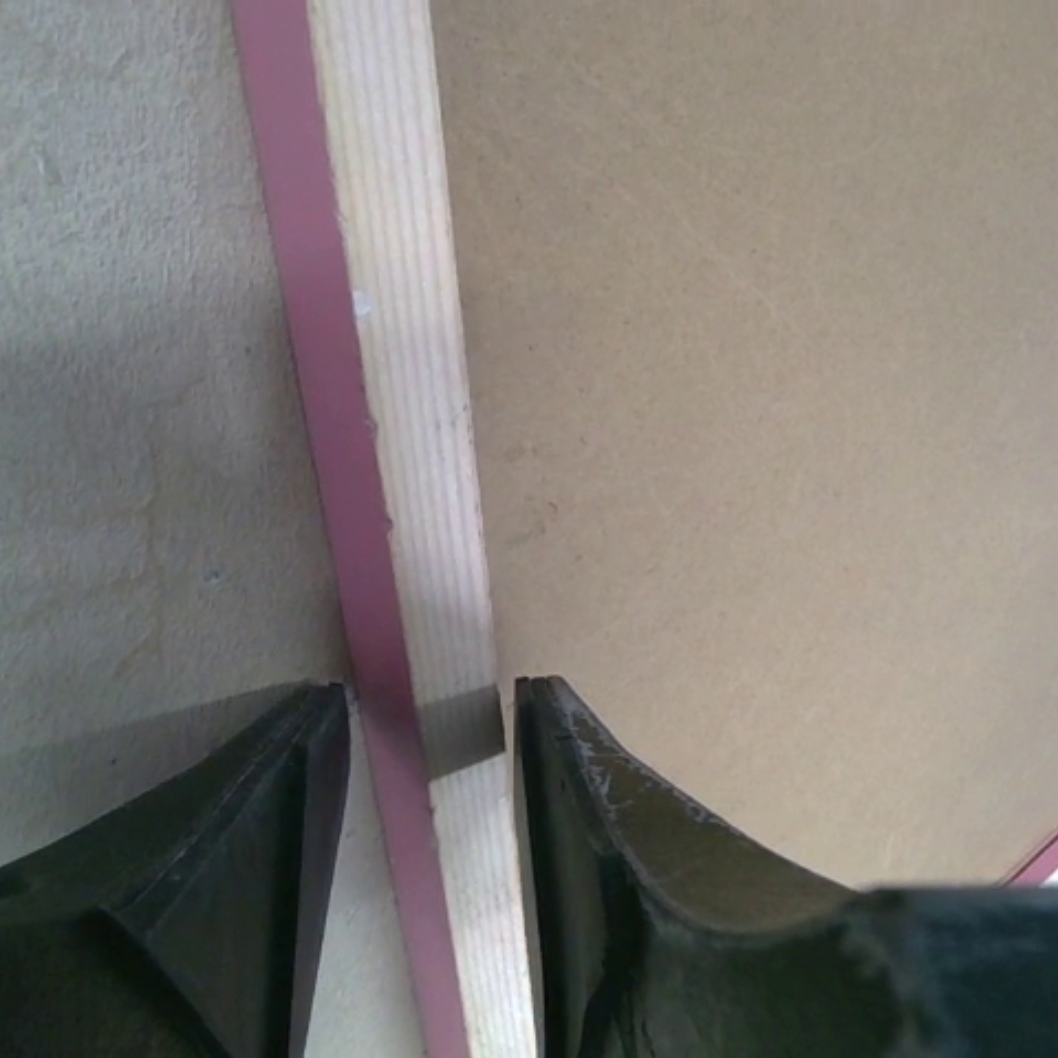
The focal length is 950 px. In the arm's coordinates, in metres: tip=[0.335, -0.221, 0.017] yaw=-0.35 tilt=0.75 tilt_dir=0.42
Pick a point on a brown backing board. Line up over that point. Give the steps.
Brown backing board: at (862, 230)
Going straight down, the gripper lands at: (427, 698)
Error right in the picture ≈ 0.108 m
Error up in the picture ≈ 0.069 m
Picture right, in the arm's axes = (cos(yaw), sin(yaw)) = (cos(-0.35), sin(-0.35)) = (0.939, -0.343)
Picture up, in the arm's axes = (-sin(yaw), cos(yaw)) = (0.343, 0.939)
Move = error right × picture right + error up × picture up = 0.108 × (0.939, -0.343) + 0.069 × (0.343, 0.939) = (0.125, 0.028) m
Goal = tip + move = (0.335, -0.221) + (0.125, 0.028) = (0.460, -0.193) m
Length of the move = √(0.125² + 0.028²) = 0.128 m
Already lined up (within 0.02 m)? 0.128 ≥ 0.02, so no
